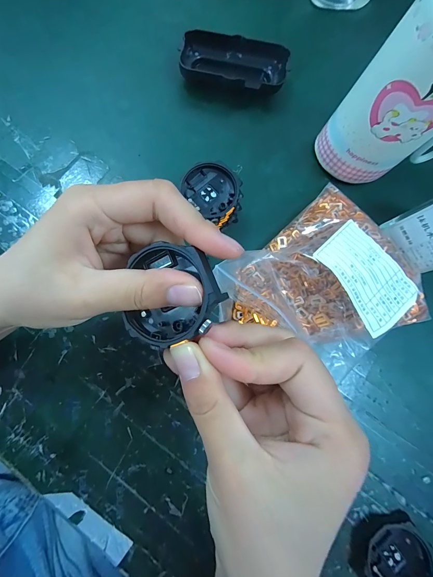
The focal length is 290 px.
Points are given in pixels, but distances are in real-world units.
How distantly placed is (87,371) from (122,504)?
0.328 feet

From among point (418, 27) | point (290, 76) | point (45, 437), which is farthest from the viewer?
point (290, 76)

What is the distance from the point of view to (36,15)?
0.896 feet

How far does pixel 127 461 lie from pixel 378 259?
25.1 cm

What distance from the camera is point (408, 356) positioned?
28.9cm

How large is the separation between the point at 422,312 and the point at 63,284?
292 millimetres

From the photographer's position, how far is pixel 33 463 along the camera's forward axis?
8.67 inches

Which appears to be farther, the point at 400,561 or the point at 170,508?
the point at 400,561

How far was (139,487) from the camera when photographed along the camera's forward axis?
0.766 feet

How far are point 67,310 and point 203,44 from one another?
1.033 feet

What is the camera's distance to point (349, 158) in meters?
0.270

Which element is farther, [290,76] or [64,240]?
[290,76]

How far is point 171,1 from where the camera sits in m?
0.302

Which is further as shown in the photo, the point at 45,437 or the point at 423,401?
the point at 423,401

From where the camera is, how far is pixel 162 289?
13.0cm

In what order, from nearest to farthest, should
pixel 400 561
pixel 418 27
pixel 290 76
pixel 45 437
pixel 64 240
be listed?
pixel 64 240
pixel 418 27
pixel 45 437
pixel 400 561
pixel 290 76

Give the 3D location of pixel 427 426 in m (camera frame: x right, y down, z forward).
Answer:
(0.166, 0.108, 0.284)

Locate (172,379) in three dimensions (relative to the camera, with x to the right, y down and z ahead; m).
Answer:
(-0.041, 0.073, 0.248)

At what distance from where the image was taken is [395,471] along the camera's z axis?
274 mm

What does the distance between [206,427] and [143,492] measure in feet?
0.493

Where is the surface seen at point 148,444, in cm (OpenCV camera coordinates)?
(-5.8, 12.0, 23.8)

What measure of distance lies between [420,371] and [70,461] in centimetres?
29.8

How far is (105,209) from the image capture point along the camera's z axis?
0.403ft
